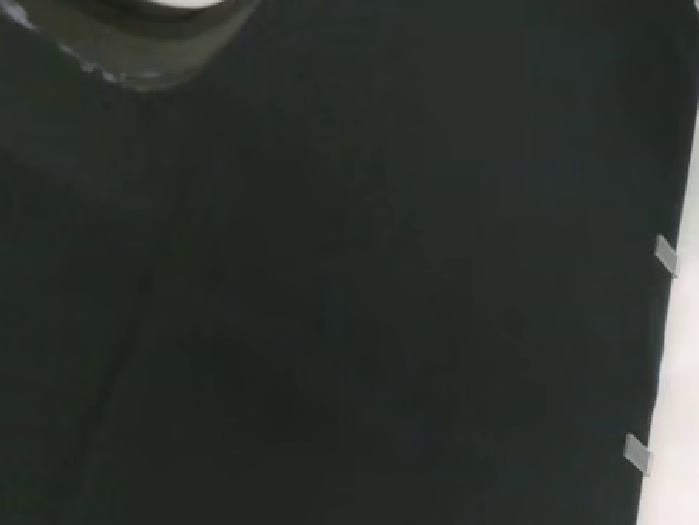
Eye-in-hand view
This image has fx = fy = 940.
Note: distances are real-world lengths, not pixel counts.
the spot at 384,90–the spot at 647,448 distance - 41 cm.
farther of the spot at 540,392 and the spot at 201,388 - The spot at 540,392.
real distance the spot at 497,354 to the spot at 243,179 - 24 cm.
Euclidean distance the spot at 201,388 to the spot at 540,392 - 30 cm.
camera-to-spot at 647,448 distance - 76 cm.
depth excess of the spot at 497,354 over the spot at 243,179 - 17 cm.
the spot at 550,33 depth (from camera) - 65 cm.
